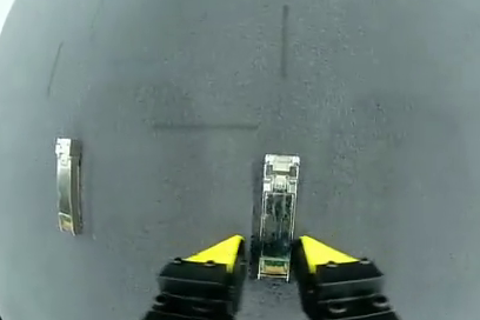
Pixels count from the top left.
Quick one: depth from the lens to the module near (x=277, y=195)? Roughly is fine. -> About 4in.
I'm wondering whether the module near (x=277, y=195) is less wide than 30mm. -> Yes.
